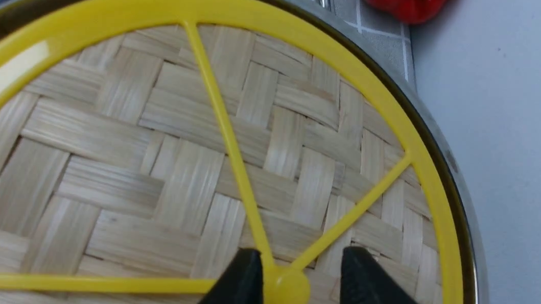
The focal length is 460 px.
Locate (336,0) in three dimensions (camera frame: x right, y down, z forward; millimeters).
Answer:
(44, -101, 310)

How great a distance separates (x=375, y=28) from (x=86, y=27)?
0.21 m

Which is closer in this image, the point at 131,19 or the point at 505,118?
the point at 131,19

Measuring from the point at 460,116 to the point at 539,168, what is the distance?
0.07 m

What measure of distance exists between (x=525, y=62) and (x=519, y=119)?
1.36 inches

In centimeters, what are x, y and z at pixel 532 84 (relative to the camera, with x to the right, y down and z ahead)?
(15.8, -4.1, 27.7)

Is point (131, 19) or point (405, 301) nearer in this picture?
point (405, 301)

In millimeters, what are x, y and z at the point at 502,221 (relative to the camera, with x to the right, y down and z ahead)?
(147, 44, 289)

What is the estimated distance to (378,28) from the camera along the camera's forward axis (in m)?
0.32

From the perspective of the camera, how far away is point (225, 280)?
9.7 centimetres

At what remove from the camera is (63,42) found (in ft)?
0.51

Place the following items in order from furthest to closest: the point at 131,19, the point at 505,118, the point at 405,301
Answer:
the point at 505,118 > the point at 131,19 > the point at 405,301

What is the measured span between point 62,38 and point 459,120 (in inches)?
10.45

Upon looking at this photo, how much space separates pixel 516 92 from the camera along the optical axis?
286 millimetres

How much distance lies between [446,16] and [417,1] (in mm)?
34

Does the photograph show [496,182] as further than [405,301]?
Yes

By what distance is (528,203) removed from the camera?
0.898ft

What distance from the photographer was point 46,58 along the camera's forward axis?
0.494 feet

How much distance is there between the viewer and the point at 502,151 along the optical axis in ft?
0.96

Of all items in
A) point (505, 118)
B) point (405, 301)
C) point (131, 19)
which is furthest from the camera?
point (505, 118)

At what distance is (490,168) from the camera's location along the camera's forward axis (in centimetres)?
29.9

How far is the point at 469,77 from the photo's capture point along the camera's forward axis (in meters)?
0.32
